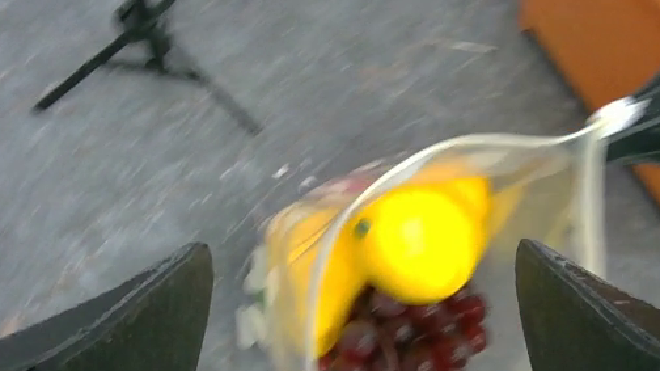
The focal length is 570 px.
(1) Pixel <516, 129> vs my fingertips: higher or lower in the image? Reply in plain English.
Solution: In the image, pixel <516, 129> appears higher than the fingertips.
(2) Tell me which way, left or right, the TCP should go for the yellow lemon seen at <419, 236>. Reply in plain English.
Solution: Right, as far as I can tell.
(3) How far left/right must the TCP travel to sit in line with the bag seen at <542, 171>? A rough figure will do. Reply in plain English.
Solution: It's 8 cm right.
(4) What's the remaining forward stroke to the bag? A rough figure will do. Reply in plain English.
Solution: 9 cm more.
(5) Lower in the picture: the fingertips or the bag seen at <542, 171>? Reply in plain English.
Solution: In the picture, the fingertips appear lower than the bag seen at <542, 171>.
